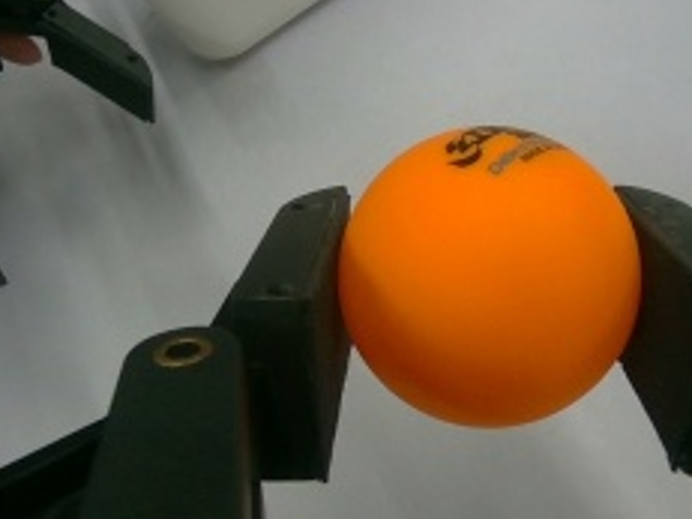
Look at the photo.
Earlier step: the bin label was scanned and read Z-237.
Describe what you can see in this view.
An orange ball with dark printing near its top is held between two dark gripper jaws over a pale, whitish surface. At the top is part of a smooth off-white object with a rounded corner. In the upper left there is another dark jaw-like piece, with what looks like a fingertip beside it.
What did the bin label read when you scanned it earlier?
Z-237
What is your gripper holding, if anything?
An orange ball
distance from camera to pixel x=154, y=394? In cm, please. A rough figure will do. Leave out the unit.
7
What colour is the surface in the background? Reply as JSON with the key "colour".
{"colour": "white"}
Pixel x=495, y=481 vs the small orange plastic ball at x=489, y=280: is the first one nearer the camera? (yes/no)
no
